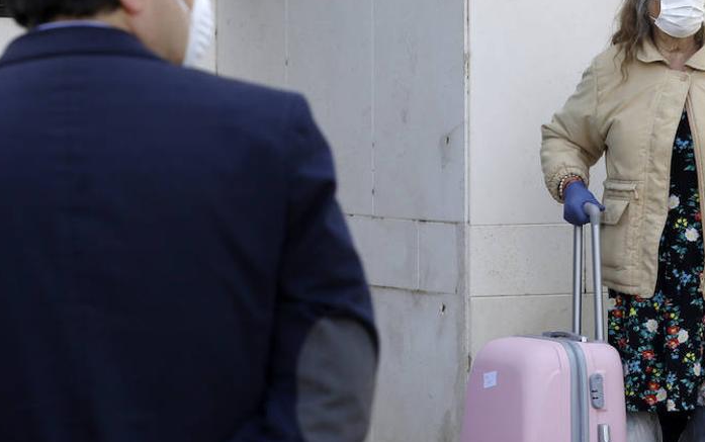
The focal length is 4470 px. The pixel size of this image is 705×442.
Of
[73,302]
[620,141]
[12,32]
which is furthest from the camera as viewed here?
[12,32]

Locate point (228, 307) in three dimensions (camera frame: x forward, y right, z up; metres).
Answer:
(4.96, -0.14, -0.10)

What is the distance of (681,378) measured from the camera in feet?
43.5

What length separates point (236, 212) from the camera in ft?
16.2

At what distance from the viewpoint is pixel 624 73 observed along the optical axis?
44.1 feet

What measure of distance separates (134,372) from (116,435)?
0.24 feet

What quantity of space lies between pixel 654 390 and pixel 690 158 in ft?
2.29

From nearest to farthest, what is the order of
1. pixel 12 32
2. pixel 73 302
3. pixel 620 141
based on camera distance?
pixel 73 302 < pixel 620 141 < pixel 12 32

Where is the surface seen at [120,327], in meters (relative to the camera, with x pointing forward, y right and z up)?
(4.91, -0.25, -0.12)

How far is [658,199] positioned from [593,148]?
1.92 feet

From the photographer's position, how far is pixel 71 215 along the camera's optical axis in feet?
16.1

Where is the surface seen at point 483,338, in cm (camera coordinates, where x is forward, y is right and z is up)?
(1423, 42, -37)

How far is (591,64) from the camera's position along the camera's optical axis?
13909 mm

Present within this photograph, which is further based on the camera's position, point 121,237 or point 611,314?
point 611,314

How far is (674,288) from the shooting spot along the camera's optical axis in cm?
1329

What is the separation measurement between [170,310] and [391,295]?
33.4 ft

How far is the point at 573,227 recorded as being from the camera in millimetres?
13759

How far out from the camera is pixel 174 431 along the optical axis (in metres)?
4.95

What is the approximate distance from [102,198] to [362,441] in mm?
447

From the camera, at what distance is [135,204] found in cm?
491

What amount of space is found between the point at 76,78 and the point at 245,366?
373 mm

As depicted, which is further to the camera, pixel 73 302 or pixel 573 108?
pixel 573 108

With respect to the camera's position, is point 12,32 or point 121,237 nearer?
point 121,237
